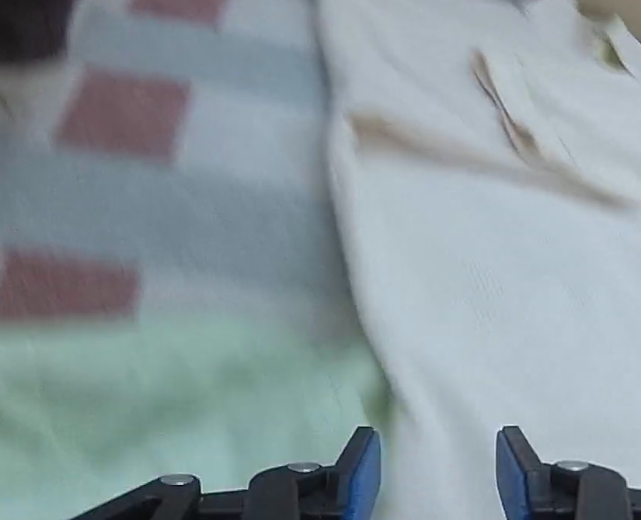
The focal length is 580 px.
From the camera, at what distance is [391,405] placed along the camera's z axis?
21.1cm

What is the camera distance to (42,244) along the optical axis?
255mm

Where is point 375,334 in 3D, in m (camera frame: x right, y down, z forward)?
(0.022, 0.030, 0.233)

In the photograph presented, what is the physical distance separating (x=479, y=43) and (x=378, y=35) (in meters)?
0.090

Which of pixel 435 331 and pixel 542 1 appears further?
pixel 542 1

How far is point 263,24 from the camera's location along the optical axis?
39.8cm

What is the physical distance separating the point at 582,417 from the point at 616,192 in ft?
0.655

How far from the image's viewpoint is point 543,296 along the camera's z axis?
0.961 feet

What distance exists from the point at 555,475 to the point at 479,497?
11.1 centimetres

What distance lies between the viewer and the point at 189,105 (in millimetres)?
331

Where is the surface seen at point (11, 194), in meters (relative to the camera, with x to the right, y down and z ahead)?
(-0.159, -0.036, 0.264)

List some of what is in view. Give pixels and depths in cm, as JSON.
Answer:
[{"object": "cream shirt", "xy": [550, 309], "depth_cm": 28.8}]

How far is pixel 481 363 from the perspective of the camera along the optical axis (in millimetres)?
243

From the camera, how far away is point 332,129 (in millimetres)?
340

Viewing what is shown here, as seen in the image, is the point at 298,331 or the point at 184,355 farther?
the point at 298,331

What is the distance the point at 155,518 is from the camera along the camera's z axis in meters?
0.082

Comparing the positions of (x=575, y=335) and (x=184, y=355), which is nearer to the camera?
(x=184, y=355)

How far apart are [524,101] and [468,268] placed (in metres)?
0.177
